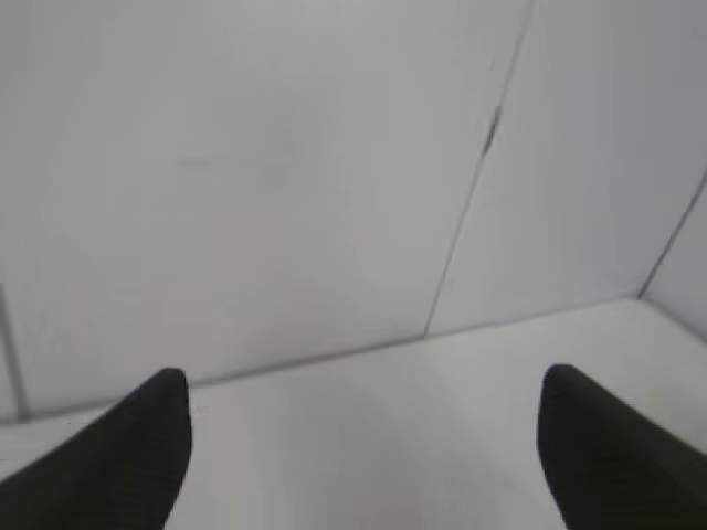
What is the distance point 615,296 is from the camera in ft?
2.560

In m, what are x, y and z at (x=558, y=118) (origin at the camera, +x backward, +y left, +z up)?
(-0.525, -0.196, 0.123)

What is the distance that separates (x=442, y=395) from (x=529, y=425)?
0.090m

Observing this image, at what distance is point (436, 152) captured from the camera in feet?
1.565

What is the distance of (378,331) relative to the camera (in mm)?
593

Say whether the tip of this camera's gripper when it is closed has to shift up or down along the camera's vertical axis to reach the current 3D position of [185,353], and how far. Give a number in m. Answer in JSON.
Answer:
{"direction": "down", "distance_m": 0.060}

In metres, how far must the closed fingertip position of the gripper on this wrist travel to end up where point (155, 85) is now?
0.287

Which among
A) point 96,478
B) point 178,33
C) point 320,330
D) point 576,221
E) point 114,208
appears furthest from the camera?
point 576,221

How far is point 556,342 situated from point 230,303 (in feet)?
1.349

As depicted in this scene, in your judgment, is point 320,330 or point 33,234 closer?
point 33,234

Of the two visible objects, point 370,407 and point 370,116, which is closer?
point 370,116

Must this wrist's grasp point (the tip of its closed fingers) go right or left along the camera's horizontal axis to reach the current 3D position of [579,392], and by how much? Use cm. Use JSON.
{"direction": "right", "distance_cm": 3.9}

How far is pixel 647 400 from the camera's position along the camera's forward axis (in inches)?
24.15

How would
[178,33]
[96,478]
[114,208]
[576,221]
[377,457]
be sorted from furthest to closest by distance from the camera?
[576,221] > [377,457] > [114,208] > [178,33] > [96,478]

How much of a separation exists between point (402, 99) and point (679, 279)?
0.564m

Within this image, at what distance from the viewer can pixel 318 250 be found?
48.2 cm

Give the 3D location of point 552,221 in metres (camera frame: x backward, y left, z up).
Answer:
(-0.617, -0.225, 0.029)

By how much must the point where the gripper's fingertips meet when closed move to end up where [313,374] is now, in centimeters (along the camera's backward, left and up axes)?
(-42.1, 4.3, -9.2)

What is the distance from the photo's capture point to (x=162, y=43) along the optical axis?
328 millimetres

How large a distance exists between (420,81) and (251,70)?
0.448ft

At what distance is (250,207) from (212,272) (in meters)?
0.066

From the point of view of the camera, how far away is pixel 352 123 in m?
0.420

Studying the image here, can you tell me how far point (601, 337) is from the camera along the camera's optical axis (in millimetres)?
695

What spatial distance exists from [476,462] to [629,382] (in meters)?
0.251

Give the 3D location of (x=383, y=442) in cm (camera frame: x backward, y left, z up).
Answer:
(-49.2, -2.7, -17.7)

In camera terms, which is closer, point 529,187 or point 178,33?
point 178,33

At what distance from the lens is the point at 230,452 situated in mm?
452
